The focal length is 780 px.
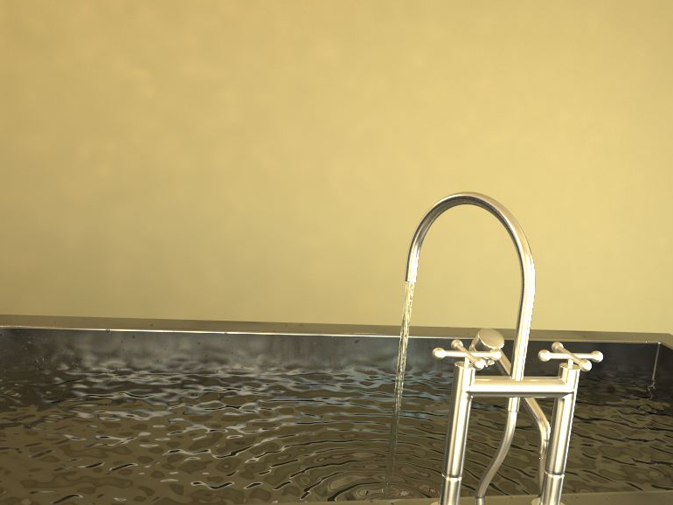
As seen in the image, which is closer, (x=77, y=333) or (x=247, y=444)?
(x=247, y=444)

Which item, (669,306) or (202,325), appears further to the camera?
(669,306)

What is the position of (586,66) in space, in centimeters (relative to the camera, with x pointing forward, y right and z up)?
(455, 148, 110)

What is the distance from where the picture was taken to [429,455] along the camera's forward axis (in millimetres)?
1591

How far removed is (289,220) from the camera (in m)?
4.37

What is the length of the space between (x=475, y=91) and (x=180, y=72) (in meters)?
1.65

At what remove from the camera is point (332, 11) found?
13.8 feet

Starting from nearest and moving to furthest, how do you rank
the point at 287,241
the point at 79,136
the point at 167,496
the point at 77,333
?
the point at 167,496 < the point at 77,333 < the point at 79,136 < the point at 287,241

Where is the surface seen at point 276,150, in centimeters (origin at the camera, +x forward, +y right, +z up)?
(428, -33, 56)

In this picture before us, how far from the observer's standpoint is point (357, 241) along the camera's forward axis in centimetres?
447

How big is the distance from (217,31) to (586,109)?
7.22 feet

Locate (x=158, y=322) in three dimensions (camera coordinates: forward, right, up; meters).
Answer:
(1.97, -0.45, -0.18)

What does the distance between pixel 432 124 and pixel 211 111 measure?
48.9 inches

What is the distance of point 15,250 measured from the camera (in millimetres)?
4115

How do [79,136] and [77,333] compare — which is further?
[79,136]

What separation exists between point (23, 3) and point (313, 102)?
1510 mm

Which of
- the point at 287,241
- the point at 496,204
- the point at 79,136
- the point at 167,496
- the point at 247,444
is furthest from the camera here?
the point at 287,241

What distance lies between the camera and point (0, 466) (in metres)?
1.40

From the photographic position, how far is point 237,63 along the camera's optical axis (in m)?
4.16

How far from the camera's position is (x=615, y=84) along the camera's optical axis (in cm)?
461

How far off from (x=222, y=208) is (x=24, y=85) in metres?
1.15

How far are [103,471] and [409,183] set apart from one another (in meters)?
3.27

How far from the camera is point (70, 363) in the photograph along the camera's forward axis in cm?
189
